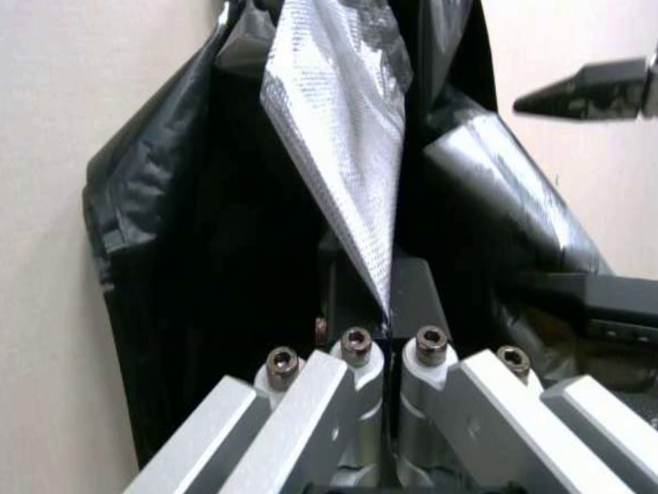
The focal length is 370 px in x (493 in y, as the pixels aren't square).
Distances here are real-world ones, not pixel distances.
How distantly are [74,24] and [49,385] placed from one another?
173 millimetres

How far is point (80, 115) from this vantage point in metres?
0.235

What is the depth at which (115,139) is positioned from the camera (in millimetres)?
219

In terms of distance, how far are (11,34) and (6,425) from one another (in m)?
0.178

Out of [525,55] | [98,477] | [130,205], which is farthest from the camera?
[525,55]

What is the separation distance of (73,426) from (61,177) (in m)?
0.123

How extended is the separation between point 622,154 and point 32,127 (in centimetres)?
69.0

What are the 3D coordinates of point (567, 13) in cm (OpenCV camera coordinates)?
(30.1, -22.0, 44.6)

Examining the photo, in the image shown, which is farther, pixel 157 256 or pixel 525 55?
pixel 525 55

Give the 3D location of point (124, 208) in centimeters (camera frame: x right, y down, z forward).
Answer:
(-11.3, -1.6, 20.5)

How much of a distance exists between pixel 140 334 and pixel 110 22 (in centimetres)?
15.4

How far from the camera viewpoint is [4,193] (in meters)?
0.222

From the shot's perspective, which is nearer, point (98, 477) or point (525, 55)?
point (98, 477)

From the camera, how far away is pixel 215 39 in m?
0.240

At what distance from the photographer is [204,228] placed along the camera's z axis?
0.232 metres

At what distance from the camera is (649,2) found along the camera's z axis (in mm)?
535

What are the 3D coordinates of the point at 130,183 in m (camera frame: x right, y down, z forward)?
(-0.112, -0.027, 0.209)

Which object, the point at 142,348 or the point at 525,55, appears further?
the point at 525,55

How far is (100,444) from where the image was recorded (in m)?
0.255

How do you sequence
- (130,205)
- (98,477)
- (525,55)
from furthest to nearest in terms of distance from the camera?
(525,55)
(98,477)
(130,205)

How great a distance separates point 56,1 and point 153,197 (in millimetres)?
114

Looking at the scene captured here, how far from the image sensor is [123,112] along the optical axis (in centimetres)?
24.5

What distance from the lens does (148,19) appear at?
0.812 ft
